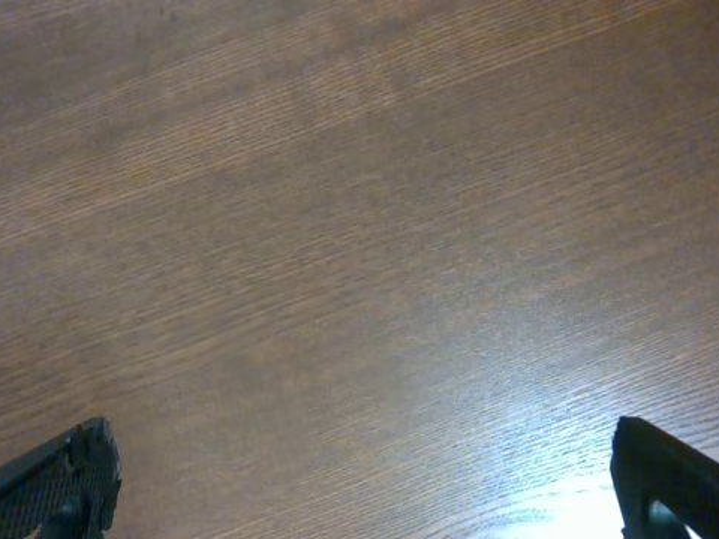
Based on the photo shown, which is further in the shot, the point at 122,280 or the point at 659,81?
the point at 659,81

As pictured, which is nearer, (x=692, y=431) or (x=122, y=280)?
(x=122, y=280)

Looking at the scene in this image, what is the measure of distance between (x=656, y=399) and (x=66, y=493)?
1.090ft

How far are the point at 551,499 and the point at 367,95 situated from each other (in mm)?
273

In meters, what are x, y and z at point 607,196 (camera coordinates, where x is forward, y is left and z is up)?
(0.305, -0.155, 0.046)

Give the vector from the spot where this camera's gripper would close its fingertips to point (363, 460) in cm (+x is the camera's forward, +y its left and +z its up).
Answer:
(19.6, -0.4, -8.0)

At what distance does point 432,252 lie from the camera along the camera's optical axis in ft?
0.966

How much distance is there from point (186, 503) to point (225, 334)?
0.334 ft

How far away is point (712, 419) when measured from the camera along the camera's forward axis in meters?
0.311

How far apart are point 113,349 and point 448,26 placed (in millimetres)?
278

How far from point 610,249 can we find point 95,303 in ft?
1.025

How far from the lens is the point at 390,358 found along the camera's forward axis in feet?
0.960

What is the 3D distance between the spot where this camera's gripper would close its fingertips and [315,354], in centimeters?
19.6

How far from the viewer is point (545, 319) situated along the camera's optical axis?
0.988 feet

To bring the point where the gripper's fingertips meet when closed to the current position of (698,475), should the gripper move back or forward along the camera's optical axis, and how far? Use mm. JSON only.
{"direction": "back", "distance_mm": 23}

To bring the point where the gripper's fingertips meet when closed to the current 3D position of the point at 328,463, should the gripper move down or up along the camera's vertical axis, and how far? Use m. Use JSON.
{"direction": "down", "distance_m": 0.081}

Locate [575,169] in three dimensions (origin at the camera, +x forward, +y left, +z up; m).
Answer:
(0.303, -0.135, 0.062)

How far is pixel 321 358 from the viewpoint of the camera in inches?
11.37

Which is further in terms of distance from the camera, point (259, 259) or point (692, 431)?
point (692, 431)

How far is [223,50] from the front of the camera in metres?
0.283

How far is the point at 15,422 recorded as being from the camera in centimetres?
27.3

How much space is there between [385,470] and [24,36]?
330mm

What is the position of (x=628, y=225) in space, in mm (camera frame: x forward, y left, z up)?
(306, -169, 28)

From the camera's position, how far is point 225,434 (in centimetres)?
28.4

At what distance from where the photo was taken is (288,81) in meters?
0.287
